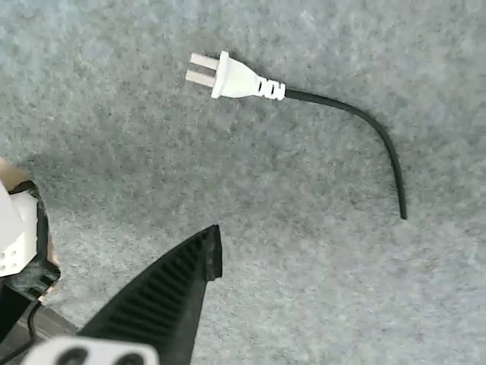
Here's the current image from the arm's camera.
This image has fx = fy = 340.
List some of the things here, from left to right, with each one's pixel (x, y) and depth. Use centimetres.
white power plug: [17, 254]; 21.8 cm
white power plug: [232, 78]; 17.9 cm

